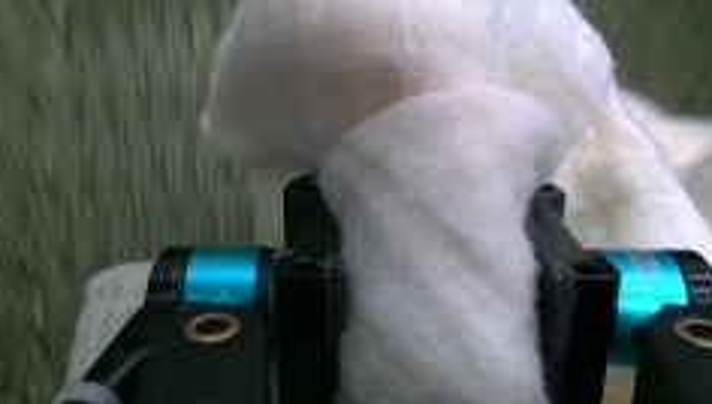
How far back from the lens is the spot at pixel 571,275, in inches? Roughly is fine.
Looks like 3 in.

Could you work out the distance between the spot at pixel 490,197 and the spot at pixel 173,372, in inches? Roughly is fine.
The distance is about 2 in.

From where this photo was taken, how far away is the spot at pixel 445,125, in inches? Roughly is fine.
It's roughly 3 in from the lens.

